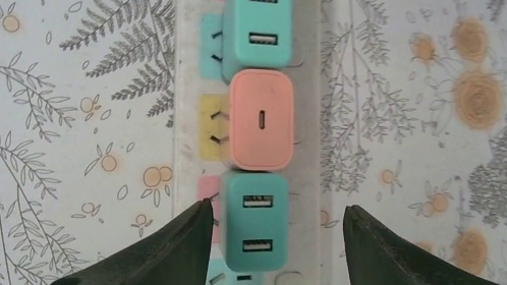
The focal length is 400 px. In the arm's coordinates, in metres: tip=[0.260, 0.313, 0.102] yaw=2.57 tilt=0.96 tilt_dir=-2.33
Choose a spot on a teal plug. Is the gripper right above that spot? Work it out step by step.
Teal plug: pixel (254, 223)
Where the gripper would land: (268, 210)
Error right in the picture ~ -0.006 m
Error up in the picture ~ -0.005 m
Picture right, in the arm's axes = (cos(yaw), sin(yaw)) = (cos(2.57), sin(2.57)) = (-0.841, 0.541)
Picture up, in the arm's axes = (-sin(yaw), cos(yaw)) = (-0.541, -0.841)
Move = error right * picture right + error up * picture up = -0.006 * (-0.841, 0.541) + (-0.005) * (-0.541, -0.841) = (0.008, 0.001) m
New position = tip + move = (0.260, 0.313) + (0.008, 0.001) = (0.268, 0.314) m
Length of the move = sqrt(0.008**2 + 0.001**2) = 0.008 m
Lined up (within 0.02 m)? 0.008 < 0.02, so yes
